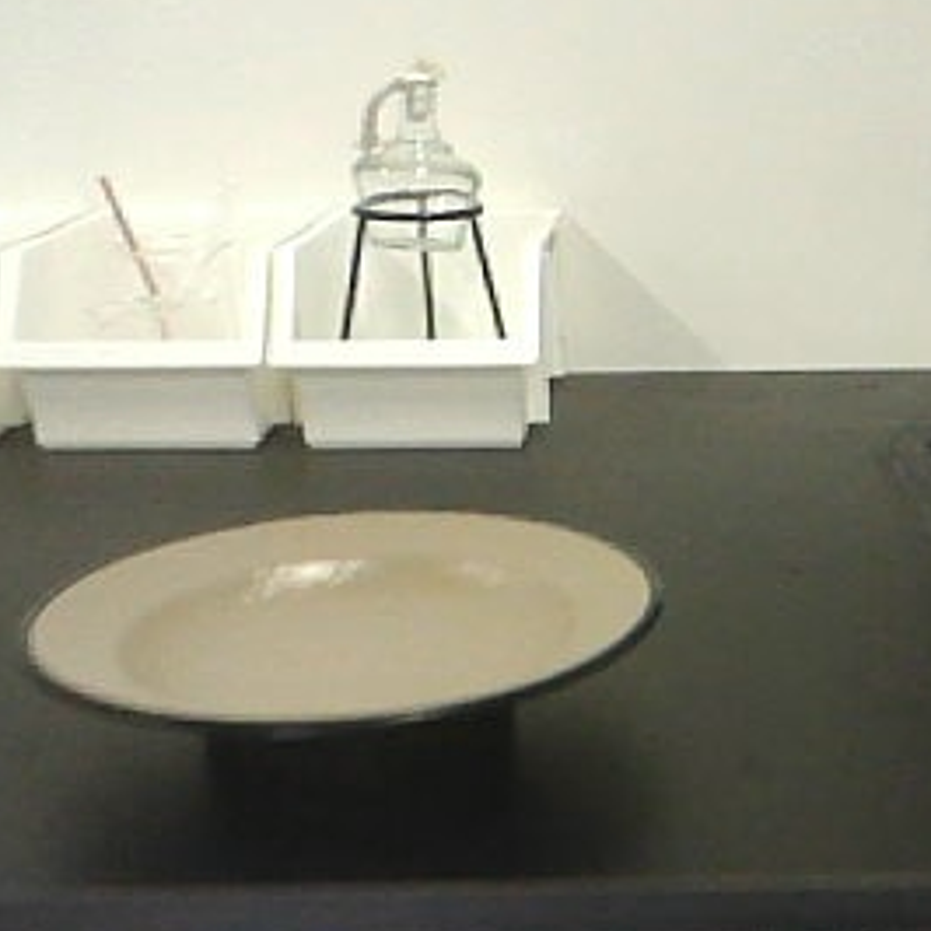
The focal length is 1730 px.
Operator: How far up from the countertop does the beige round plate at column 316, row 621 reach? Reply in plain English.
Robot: It's 5.1 cm tall.
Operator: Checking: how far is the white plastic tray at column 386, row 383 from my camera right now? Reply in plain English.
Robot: Approximately 101.1 cm.
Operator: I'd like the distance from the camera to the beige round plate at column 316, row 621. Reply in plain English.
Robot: 67.3 cm.
